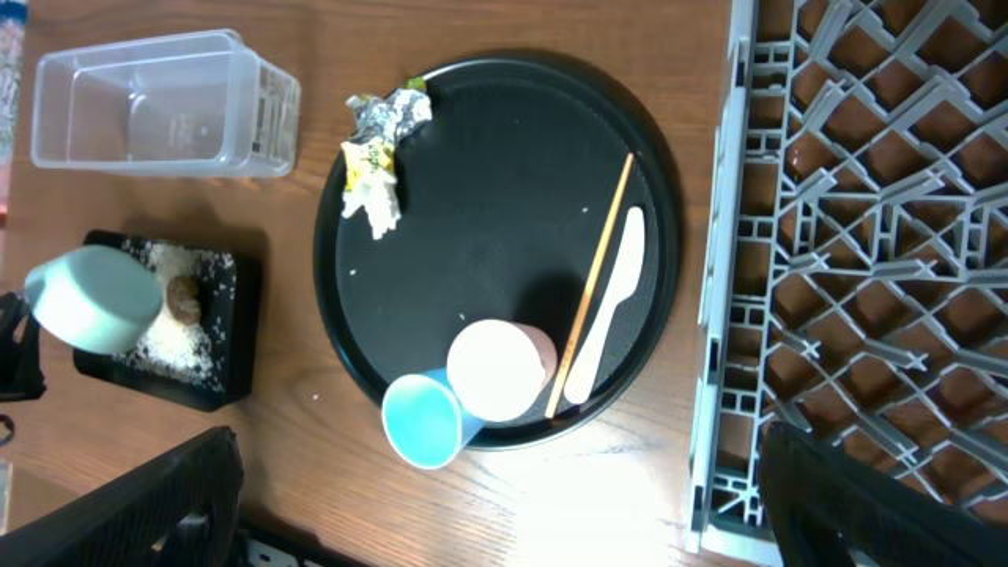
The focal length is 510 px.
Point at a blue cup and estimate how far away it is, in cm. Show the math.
Position in the image: (432, 427)
Endpoints: (397, 380), (454, 456)
Apparent size = √((454 − 397)² + (456 − 380)²) = 95 px
True size ≈ 7.5 cm
Depth = focal length × true size ÷ apparent size = 510 × 7.5 ÷ 95 = 40.3 cm
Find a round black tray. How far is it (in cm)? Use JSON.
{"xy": [509, 166], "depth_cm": 47.6}
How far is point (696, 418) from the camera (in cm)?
37.0
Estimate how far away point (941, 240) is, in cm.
34.4
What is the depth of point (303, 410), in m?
0.565
